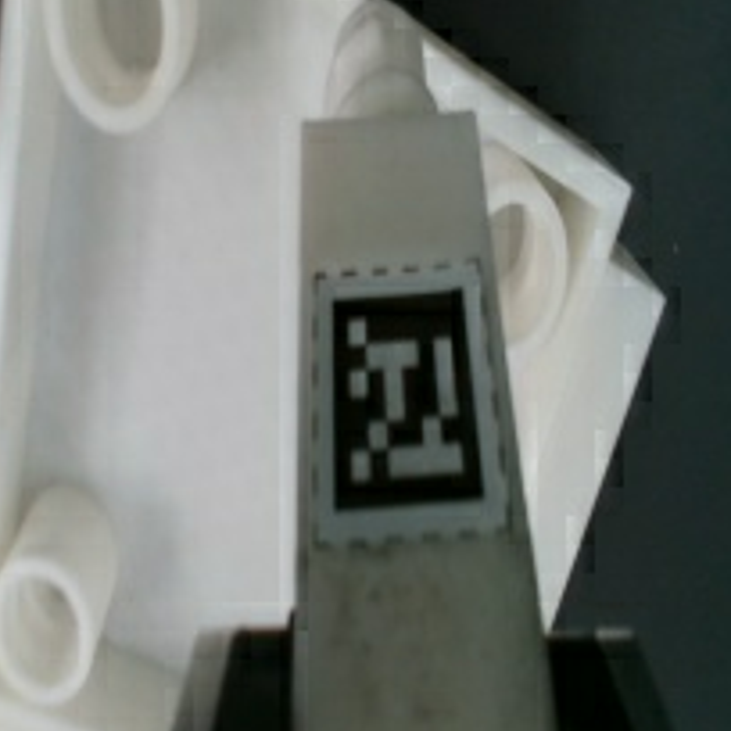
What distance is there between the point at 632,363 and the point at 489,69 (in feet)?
0.218

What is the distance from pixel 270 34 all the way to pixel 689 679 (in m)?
0.218

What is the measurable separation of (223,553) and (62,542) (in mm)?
51

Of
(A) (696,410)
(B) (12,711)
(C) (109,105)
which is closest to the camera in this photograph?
(C) (109,105)

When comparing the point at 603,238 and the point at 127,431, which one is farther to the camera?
the point at 127,431

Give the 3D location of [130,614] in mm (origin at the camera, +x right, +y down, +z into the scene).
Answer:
(-85, 51, 206)

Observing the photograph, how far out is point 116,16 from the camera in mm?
166

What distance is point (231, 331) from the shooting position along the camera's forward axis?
189 mm

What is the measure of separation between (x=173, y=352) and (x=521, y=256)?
11.4 cm

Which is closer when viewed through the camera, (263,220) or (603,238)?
(603,238)

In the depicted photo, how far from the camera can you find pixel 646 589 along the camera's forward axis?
0.223m

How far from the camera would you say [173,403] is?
19.3 centimetres

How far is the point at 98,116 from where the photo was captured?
0.516ft

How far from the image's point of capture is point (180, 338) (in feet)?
0.621

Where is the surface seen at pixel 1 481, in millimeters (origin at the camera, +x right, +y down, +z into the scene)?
(-112, 20, 176)

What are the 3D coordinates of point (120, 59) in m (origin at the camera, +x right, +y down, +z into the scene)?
(-0.072, -0.051, 0.168)

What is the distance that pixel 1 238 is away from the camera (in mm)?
159

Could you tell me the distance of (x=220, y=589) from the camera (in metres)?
0.207

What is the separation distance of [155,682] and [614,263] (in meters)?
0.173

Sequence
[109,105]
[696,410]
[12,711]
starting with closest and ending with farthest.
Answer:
1. [109,105]
2. [12,711]
3. [696,410]

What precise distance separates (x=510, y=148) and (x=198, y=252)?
0.323ft

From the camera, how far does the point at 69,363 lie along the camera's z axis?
18.8 centimetres

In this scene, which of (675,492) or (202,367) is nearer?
(202,367)
